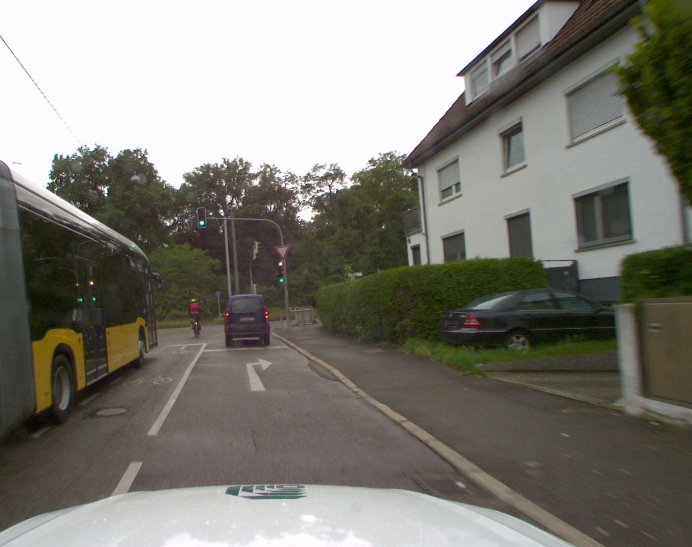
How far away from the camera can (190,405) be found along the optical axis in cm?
702

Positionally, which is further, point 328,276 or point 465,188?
point 328,276

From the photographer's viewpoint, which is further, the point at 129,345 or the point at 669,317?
the point at 129,345

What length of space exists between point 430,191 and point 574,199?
8.24m

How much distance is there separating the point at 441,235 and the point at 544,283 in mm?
8049

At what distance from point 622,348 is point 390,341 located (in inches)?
322

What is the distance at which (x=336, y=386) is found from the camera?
8707 mm

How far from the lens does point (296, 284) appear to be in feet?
155

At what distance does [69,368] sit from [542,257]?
13728mm

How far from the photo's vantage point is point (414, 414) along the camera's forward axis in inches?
253

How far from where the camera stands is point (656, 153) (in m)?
6.23

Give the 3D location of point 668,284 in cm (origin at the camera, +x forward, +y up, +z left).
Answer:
(620, -14, -352)

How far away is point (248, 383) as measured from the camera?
8879mm

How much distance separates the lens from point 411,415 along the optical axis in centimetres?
635

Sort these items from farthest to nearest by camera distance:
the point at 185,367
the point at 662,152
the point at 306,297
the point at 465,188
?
the point at 306,297 > the point at 465,188 > the point at 185,367 > the point at 662,152

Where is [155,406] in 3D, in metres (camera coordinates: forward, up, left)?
(6.83, -1.97, 2.88)

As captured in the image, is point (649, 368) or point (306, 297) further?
point (306, 297)

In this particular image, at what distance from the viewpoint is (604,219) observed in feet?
45.3

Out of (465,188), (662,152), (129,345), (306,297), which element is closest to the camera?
(662,152)

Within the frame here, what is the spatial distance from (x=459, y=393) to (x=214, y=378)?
476 centimetres

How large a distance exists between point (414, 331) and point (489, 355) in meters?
3.06

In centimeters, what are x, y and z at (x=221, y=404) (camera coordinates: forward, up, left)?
(707, -197, 191)

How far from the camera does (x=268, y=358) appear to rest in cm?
1289
